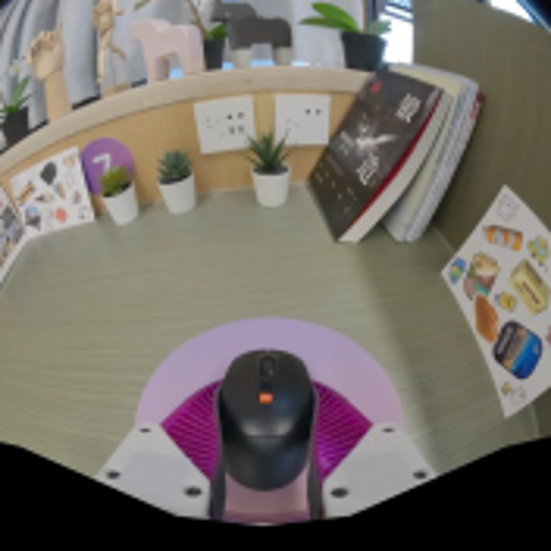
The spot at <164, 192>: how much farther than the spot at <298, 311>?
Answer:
Roughly 0.102 m
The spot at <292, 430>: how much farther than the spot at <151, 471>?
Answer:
Roughly 0.046 m
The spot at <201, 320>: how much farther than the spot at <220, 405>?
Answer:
Roughly 0.159 m
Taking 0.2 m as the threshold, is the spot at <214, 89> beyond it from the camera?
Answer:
Yes
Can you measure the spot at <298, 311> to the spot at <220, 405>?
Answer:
Roughly 0.174 m
